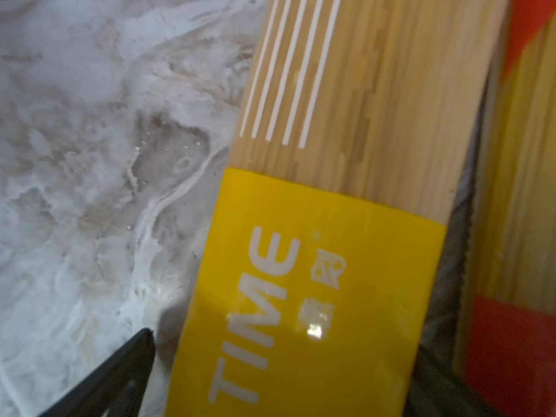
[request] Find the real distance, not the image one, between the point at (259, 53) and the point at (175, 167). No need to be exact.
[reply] 0.05 m.
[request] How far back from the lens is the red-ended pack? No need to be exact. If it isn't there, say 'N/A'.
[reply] 0.08 m.
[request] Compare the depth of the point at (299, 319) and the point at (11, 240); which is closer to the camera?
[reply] The point at (299, 319).
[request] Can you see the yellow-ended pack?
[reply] Yes.
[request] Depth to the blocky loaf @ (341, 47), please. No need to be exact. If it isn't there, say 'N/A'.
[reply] N/A
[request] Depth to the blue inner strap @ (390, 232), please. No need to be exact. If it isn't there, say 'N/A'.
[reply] N/A
